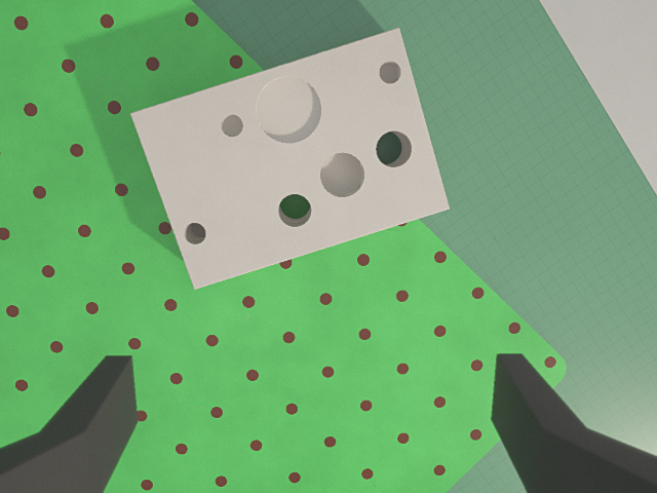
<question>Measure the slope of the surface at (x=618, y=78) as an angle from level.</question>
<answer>0 deg</answer>
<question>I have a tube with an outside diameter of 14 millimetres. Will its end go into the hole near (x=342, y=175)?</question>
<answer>yes</answer>
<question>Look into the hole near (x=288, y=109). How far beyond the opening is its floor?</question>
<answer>4 millimetres</answer>
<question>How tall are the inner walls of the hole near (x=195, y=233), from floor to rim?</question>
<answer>26 millimetres</answer>
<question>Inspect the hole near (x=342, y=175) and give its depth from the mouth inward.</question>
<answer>14 millimetres</answer>
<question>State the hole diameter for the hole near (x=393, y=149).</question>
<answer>21 millimetres</answer>
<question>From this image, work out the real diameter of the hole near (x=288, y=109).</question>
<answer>37 millimetres</answer>
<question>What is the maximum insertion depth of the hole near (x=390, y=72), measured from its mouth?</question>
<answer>11 millimetres</answer>
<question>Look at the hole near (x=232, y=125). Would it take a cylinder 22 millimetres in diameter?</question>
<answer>no</answer>
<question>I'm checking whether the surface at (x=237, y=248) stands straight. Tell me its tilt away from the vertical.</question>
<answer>90 deg</answer>
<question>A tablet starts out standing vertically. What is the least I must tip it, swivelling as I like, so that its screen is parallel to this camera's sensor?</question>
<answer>80 deg</answer>
